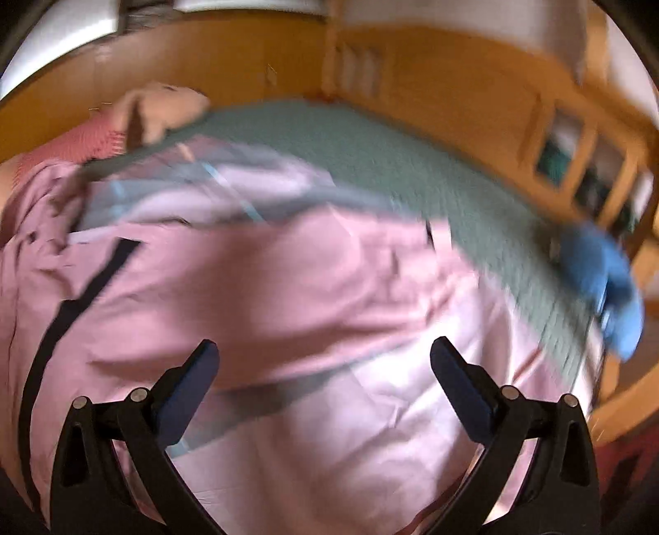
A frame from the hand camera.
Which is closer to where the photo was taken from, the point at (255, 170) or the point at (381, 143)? the point at (255, 170)
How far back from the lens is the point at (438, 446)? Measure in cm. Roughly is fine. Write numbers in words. sixteen centimetres
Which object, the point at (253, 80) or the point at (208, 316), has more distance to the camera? the point at (253, 80)
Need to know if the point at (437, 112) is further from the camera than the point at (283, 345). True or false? true
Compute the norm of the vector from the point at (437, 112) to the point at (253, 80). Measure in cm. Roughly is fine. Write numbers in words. eighty-three centimetres
